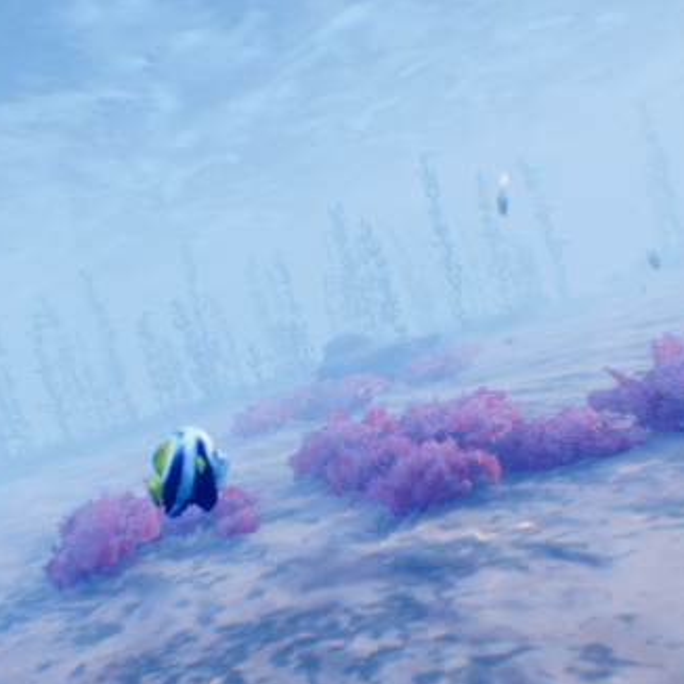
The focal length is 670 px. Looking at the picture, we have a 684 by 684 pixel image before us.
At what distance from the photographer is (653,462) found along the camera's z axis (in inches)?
225

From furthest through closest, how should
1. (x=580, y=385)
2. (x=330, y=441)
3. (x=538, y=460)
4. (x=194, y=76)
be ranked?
(x=194, y=76)
(x=580, y=385)
(x=330, y=441)
(x=538, y=460)

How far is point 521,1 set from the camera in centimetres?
2927

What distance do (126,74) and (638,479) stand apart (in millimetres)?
23813

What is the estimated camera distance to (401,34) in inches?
1129

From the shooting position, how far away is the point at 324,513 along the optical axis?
7.10m

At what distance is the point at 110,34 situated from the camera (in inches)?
844

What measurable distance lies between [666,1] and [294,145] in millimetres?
19607

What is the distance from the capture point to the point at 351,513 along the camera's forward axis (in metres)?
6.79

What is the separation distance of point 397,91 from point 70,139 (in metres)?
16.4

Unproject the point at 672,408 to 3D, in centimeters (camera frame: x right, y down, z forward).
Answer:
(310, 66, 645)

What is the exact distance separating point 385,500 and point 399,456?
0.83 meters

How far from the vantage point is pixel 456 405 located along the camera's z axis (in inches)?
321

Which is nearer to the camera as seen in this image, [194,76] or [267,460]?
[267,460]

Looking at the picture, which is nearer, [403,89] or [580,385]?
[580,385]

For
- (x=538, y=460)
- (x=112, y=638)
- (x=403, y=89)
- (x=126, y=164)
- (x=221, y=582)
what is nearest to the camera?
(x=112, y=638)

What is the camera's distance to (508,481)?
6.35m

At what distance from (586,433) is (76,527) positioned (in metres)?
5.52

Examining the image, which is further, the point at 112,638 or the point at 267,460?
the point at 267,460

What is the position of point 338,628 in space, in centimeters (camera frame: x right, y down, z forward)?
(-3, 184, 415)

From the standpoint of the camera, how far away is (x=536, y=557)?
443 cm

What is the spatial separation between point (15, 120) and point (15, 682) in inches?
976

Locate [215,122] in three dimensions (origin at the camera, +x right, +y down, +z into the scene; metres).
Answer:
(-5.91, -9.91, 31.61)
